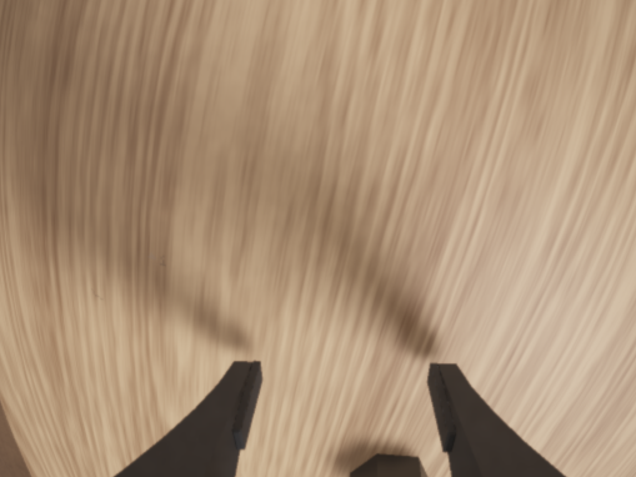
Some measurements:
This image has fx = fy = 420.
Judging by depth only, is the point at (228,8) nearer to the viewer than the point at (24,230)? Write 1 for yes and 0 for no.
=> 1
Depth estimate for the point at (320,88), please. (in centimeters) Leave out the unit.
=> 8.9
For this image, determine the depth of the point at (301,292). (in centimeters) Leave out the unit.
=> 10.7
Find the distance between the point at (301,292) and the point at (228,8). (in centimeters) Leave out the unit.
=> 7.3
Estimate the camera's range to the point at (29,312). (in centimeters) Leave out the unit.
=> 12.1
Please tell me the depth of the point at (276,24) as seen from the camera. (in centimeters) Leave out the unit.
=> 8.5
